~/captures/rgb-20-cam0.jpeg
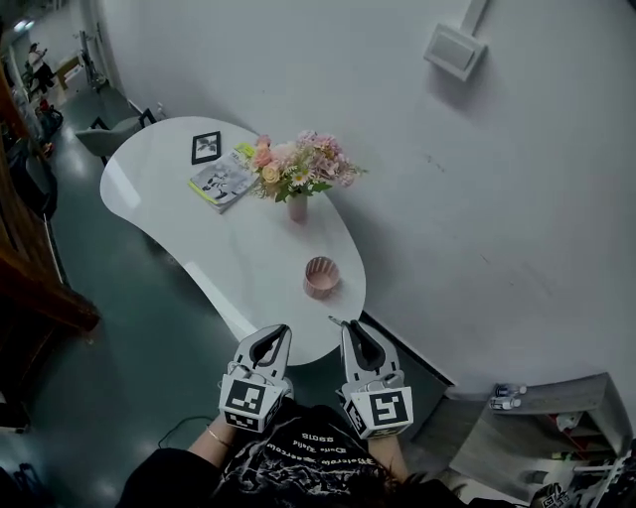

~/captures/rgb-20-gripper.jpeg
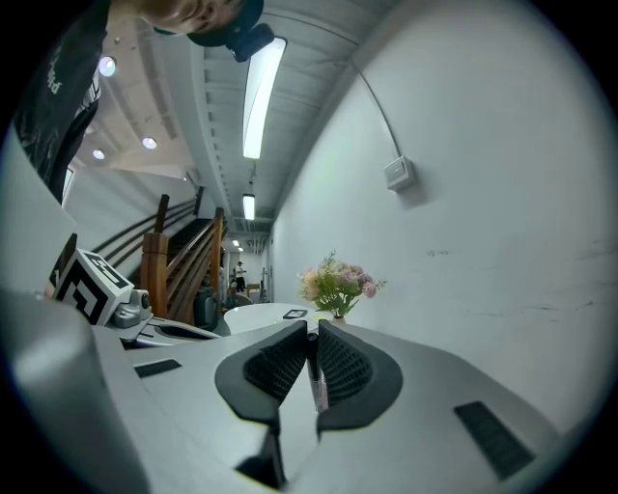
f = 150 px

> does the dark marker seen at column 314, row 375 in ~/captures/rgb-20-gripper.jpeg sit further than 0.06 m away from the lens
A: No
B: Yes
B
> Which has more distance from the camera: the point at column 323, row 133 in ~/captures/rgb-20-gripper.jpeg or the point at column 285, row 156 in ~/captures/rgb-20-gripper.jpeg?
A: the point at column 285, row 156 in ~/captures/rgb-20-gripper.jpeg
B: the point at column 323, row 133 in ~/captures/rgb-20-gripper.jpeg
A
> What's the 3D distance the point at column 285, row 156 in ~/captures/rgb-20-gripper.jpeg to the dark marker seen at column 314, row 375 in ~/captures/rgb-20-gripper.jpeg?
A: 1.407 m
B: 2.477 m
B
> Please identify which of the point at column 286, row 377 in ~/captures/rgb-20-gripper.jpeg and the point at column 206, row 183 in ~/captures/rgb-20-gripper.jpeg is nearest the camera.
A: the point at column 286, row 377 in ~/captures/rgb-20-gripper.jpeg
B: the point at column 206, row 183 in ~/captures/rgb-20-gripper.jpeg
A
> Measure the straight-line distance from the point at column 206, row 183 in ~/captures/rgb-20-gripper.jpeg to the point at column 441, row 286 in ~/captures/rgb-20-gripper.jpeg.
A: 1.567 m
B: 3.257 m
B
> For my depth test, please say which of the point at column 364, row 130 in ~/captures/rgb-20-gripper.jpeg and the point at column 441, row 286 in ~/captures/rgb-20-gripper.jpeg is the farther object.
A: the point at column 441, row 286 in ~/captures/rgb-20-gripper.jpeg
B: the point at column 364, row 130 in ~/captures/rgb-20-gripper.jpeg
B
